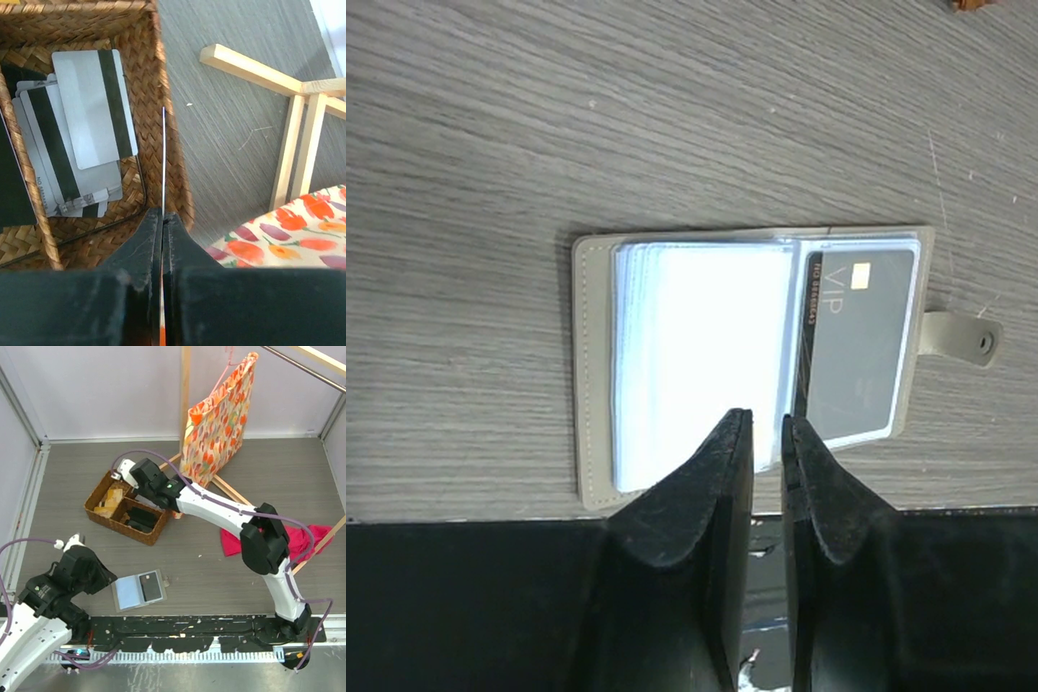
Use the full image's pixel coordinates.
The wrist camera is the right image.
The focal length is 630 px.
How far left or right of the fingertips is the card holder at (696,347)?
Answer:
0.026 meters to the left
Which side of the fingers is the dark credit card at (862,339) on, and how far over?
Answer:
0.041 meters to the right
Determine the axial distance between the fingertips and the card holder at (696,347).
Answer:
approx. 0.069 meters
